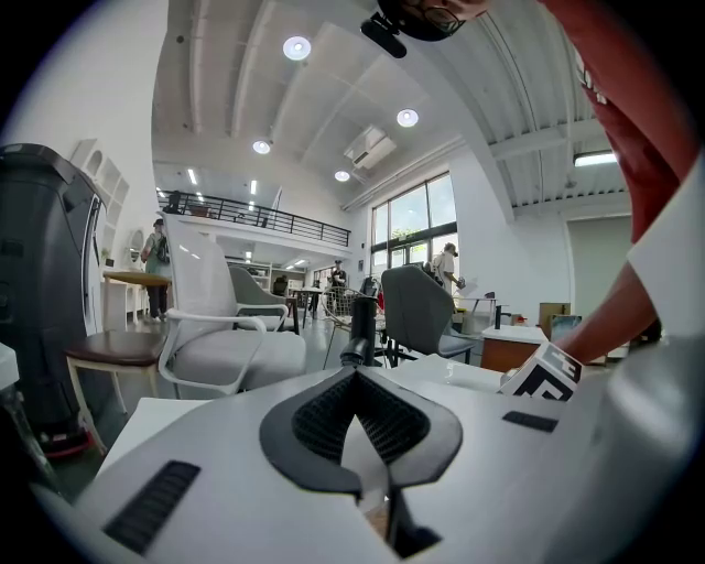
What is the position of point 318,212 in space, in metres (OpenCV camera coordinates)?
(-1.139, -2.489, 5.353)

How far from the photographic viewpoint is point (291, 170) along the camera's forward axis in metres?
4.426

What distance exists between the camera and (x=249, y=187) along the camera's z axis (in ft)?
13.275

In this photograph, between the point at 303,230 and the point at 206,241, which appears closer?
the point at 206,241

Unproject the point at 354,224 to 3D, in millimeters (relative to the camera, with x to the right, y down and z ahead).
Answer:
(69, -2270, 5997)

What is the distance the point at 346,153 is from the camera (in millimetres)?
3989

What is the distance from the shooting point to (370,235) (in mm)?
5596

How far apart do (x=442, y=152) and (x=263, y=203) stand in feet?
16.662

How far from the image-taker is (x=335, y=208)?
18.635 ft

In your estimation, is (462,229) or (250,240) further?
(250,240)

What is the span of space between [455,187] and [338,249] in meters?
4.047

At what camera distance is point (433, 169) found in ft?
11.167

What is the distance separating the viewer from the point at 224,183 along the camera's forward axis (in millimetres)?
3601

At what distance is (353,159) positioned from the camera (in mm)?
3872

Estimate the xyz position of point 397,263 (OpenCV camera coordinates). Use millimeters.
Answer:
(1365, -641, 4947)

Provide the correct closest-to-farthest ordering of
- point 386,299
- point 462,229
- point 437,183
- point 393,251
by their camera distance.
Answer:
1. point 386,299
2. point 462,229
3. point 437,183
4. point 393,251

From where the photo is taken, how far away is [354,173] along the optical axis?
4.662m

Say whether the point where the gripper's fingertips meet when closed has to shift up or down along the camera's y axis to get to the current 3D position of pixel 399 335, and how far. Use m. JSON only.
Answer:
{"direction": "down", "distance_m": 0.236}

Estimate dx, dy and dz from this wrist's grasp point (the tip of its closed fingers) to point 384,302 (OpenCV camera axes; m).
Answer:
(0.183, 0.049, 0.847)

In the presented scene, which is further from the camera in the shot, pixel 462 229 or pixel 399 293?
pixel 462 229

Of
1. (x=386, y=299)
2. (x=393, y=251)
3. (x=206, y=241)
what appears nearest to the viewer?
(x=206, y=241)

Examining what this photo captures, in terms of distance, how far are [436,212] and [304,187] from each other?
4079 mm

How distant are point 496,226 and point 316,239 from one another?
15.912 ft

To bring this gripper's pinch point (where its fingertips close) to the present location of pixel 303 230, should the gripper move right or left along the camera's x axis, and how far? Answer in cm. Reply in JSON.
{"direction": "left", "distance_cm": 157.0}

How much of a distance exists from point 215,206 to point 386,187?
5.002m

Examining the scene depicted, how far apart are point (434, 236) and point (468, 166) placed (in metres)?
1.831

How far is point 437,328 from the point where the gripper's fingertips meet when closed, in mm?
694
